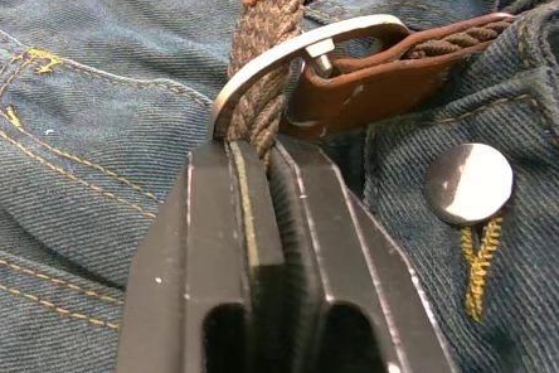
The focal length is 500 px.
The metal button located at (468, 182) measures 0.6 in across.
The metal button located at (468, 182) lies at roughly 3.3 in from the camera.
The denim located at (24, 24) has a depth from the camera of 7.5 in.
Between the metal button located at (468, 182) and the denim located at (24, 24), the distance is 6.5 in.
